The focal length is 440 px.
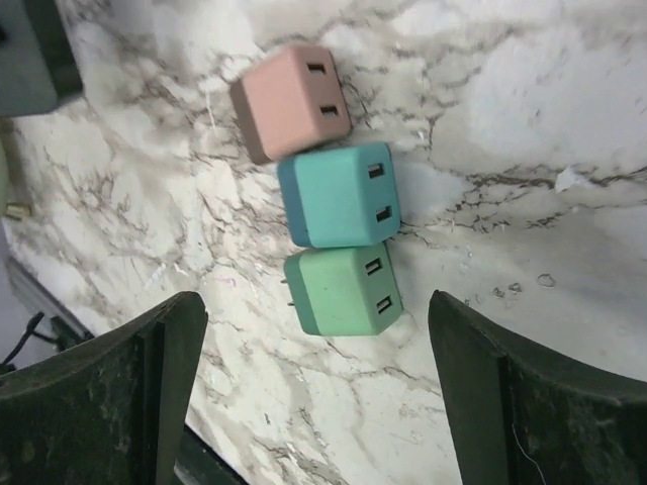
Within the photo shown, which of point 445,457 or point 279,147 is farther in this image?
point 445,457

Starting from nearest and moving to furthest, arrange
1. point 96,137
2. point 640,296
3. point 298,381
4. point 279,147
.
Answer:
point 640,296
point 279,147
point 298,381
point 96,137

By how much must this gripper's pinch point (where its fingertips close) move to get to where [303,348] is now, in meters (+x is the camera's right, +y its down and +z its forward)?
(-0.009, 0.044, 0.116)

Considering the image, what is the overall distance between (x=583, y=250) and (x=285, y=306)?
0.546 feet

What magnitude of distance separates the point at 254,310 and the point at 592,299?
0.20 metres

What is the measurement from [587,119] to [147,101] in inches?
10.56

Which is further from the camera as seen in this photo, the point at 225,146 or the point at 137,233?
the point at 137,233

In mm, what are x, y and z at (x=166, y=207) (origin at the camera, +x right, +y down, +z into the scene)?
(-116, -26, 325)

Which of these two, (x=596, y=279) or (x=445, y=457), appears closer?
(x=596, y=279)

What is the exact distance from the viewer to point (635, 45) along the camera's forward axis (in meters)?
0.12

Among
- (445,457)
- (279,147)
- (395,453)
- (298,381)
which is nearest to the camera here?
(279,147)

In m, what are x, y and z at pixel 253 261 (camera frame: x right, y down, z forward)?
(-0.044, 0.012, 0.274)

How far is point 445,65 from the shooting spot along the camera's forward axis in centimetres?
16.0

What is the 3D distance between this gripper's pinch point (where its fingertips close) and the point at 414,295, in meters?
0.07

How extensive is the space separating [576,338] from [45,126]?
1.595ft

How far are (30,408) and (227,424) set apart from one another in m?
0.33

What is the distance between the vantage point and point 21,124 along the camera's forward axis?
482mm

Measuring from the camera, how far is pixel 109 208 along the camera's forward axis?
0.39m

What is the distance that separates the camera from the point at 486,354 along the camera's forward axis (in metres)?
0.09

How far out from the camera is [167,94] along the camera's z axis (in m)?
0.28

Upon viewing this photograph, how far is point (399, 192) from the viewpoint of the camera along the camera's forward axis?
0.621 ft

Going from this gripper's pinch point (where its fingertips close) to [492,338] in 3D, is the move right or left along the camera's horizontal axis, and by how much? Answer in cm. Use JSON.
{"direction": "right", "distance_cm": 4.1}

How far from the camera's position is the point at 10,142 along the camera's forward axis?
1.722ft

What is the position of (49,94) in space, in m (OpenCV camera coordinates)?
(-0.141, -0.076, 0.226)

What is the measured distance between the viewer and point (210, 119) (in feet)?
0.85

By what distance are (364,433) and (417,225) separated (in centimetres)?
13.5

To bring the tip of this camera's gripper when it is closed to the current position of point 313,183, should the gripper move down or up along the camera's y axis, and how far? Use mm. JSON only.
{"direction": "up", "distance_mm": 44}
